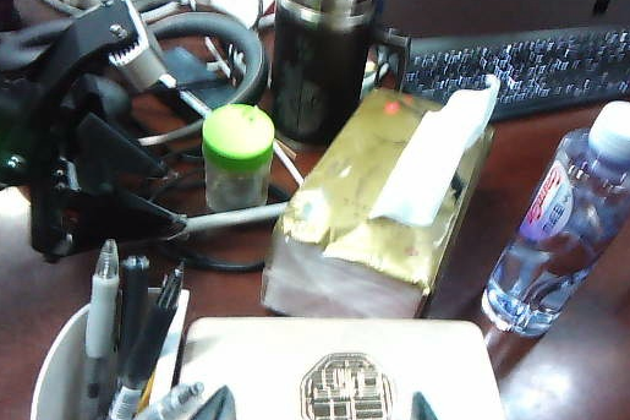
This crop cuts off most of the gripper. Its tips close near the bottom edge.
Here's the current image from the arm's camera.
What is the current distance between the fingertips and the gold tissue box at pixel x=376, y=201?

10.0 in

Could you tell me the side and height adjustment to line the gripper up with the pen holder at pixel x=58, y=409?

left: 5.0 in and down: 5.0 in

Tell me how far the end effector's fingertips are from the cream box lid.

7.7 in

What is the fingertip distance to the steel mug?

15.0 in

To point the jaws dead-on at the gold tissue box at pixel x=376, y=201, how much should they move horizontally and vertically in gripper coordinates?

right: 0.3 in and down: 4.3 in

